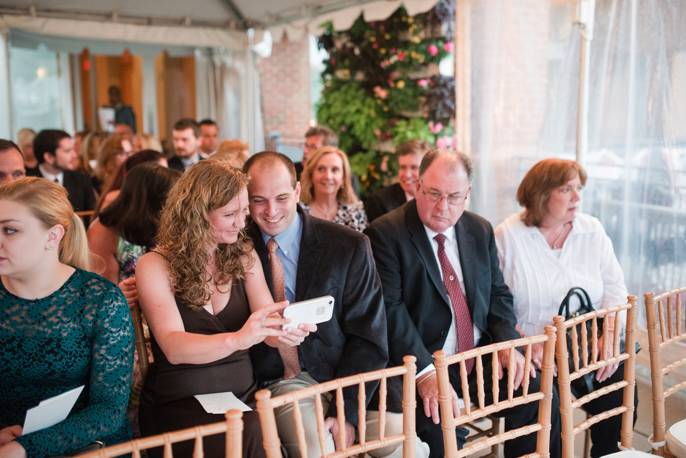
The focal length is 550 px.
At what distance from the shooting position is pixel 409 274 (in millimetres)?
2557

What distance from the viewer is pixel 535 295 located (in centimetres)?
291

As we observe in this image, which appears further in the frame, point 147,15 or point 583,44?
point 147,15

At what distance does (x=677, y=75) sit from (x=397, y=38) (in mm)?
3260

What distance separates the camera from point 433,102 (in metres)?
5.64

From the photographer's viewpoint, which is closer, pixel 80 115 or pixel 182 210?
pixel 182 210

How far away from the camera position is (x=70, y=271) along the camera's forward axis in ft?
6.17

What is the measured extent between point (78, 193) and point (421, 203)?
338 centimetres

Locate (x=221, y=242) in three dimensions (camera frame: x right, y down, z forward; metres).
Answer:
(-0.46, 0.05, 2.08)

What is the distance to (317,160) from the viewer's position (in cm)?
412

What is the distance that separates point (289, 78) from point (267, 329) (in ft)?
28.2

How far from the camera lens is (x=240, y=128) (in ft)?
30.5

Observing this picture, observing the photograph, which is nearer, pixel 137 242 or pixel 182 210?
pixel 182 210

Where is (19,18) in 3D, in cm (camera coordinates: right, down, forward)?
(-373, -242, 636)

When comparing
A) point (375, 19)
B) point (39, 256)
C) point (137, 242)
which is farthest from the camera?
point (375, 19)

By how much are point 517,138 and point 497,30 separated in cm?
86

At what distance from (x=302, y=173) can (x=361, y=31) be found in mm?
3013

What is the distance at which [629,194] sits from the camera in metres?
3.62

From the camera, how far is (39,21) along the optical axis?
252 inches

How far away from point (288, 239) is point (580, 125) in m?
2.42

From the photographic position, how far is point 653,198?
351cm

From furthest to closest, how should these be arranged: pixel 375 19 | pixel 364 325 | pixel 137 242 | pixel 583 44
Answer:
pixel 375 19 → pixel 583 44 → pixel 137 242 → pixel 364 325

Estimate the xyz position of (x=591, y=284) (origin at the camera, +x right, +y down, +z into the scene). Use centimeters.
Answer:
(132, 29, 292)
